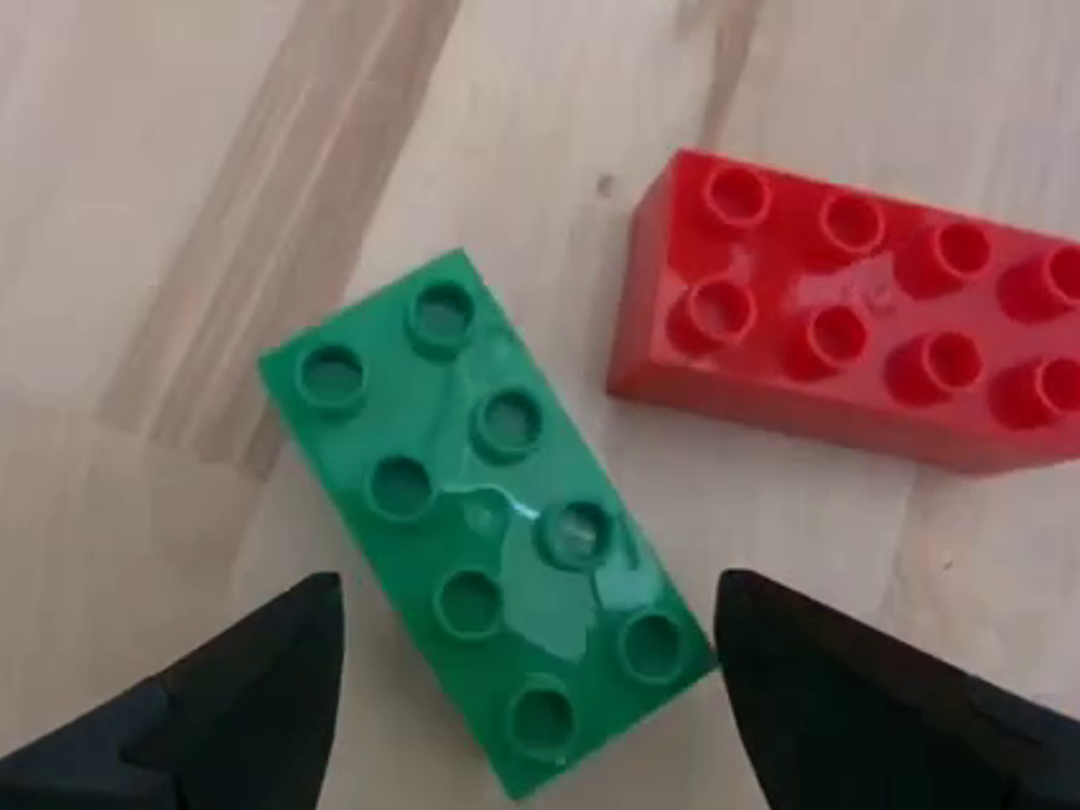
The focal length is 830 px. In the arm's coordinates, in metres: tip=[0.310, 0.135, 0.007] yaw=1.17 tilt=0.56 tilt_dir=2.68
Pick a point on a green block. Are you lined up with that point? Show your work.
Green block: pixel (495, 520)
Spot straight below the gripper: (528, 604)
Error right in the image ≈ -0.005 m
Error up in the image ≈ 0.011 m
Image right, in the arm's axes = (cos(yaw), sin(yaw)) = (cos(1.17), sin(1.17)) = (0.390, 0.921)
Image up, in the arm's axes = (-sin(yaw), cos(yaw)) = (-0.921, 0.390)
Move = error right * image right + error up * image up = -0.005 * (0.390, 0.921) + 0.011 * (-0.921, 0.390) = (-0.012, 0.000) m
New position = tip + move = (0.310, 0.135) + (-0.012, 0.000) = (0.298, 0.135) m
Length of the move = sqrt((-0.012)^2 + 0.000^2) = 0.012 m
Lined up (within 0.02 m)? 0.012 < 0.02, so yes
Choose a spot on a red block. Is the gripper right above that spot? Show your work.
Red block: pixel (857, 306)
Spot straight below the gripper: (528, 604)
Error right in the image ≈ 0.044 m
Error up in the image ≈ 0.039 m
Image right, in the arm's axes = (cos(yaw), sin(yaw)) = (cos(1.17), sin(1.17)) = (0.390, 0.921)
Image up, in the arm's axes = (-sin(yaw), cos(yaw)) = (-0.921, 0.390)
Move = error right * image right + error up * image up = 0.044 * (0.390, 0.921) + 0.039 * (-0.921, 0.390) = (-0.019, 0.056) m
New position = tip + move = (0.310, 0.135) + (-0.019, 0.056) = (0.291, 0.191) m
Length of the move = sqrt((-0.019)^2 + 0.056^2) = 0.059 m
Lined up (within 0.02 m)? 0.059 >= 0.02, so no
